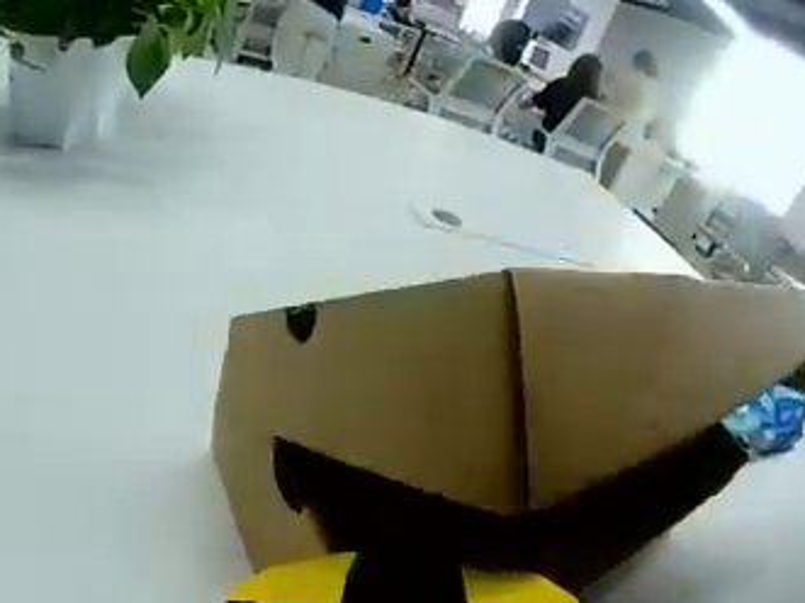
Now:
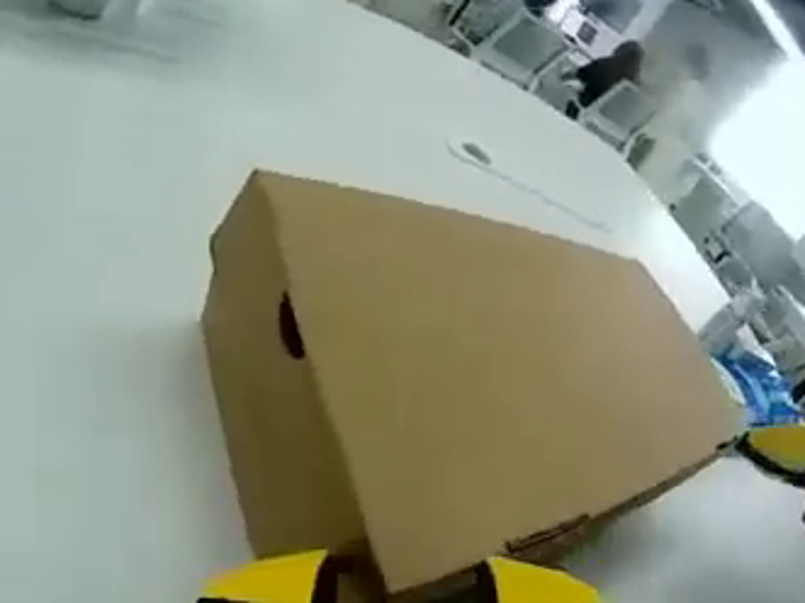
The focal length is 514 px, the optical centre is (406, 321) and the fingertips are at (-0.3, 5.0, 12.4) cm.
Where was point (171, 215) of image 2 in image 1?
[164, 344]
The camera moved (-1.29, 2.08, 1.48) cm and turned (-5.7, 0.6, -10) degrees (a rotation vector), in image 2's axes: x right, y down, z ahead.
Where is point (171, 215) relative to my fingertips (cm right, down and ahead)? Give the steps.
Match in image 1: (164, 344)
Lens distortion: too large to triangulate
Estimated depth ≈ 27.9 cm
Right of the camera ≈ -14.1 cm
Down from the camera ≈ -6.4 cm
From the fingertips = (right, down, depth) - fingertips = (-14.1, -6.4, 27.9) - (-0.3, 5.0, 12.4) = (-13.8, -11.4, 15.5) cm
Between the fingers? no
